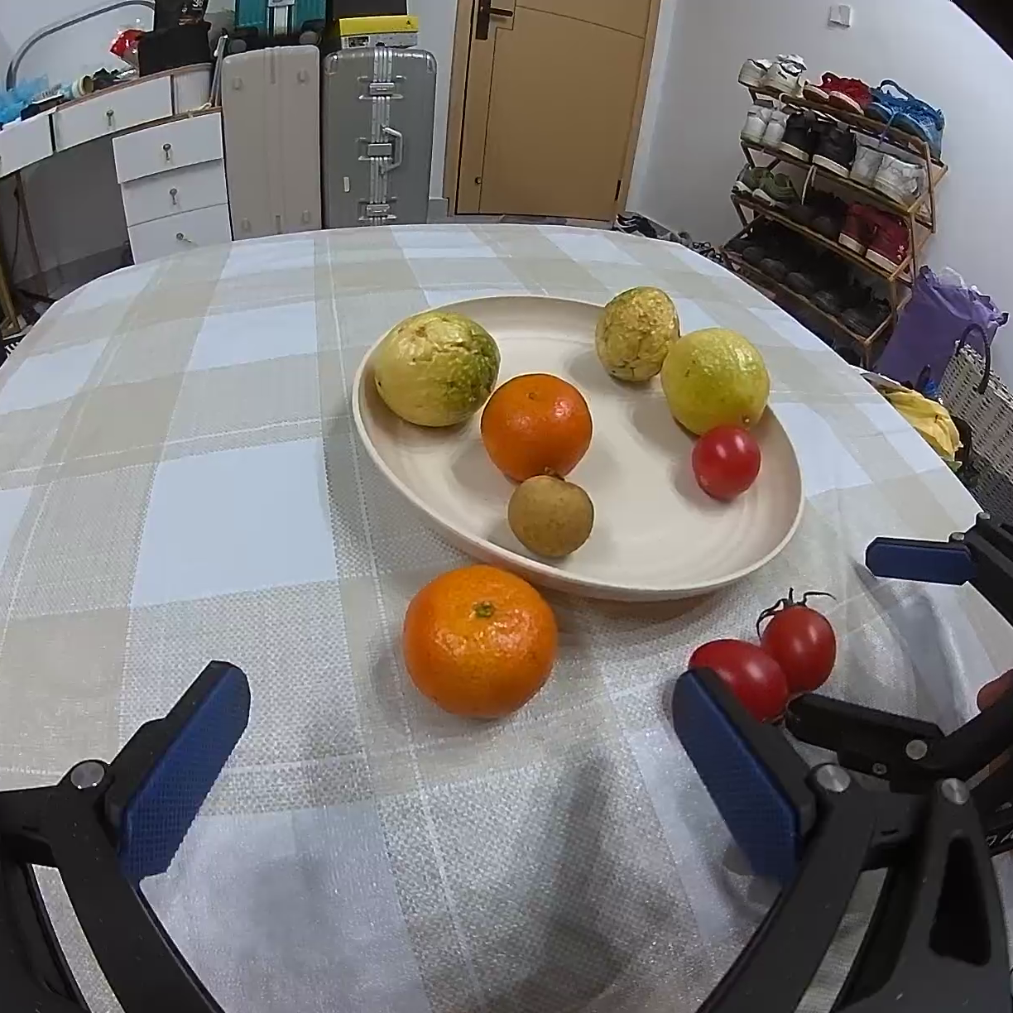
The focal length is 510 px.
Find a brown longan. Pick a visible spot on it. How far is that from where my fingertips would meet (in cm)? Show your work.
Where the fingertips would meet: pixel (458, 651), depth ~ 13.1 cm
Brown longan: pixel (550, 514), depth ~ 15.6 cm
Ahead = object depth - fingertip depth = 15.6 - 13.1 = 2.5 cm
Right of the fingertips ~ 2.8 cm
Down from the fingertips ~ -3.6 cm
Distance = sqrt(ahead**2 + right**2 + down**2) = sqrt(2.5**2 + 2.8**2 + (-3.6)**2) = 5.2 cm
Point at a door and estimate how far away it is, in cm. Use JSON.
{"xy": [546, 108], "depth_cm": 161.6}
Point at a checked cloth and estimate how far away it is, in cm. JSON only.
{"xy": [141, 496], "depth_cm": 17.9}
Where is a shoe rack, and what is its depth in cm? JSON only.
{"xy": [837, 191], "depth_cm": 96.8}
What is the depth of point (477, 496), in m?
0.19
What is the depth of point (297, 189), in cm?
127.0
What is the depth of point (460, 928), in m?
0.10
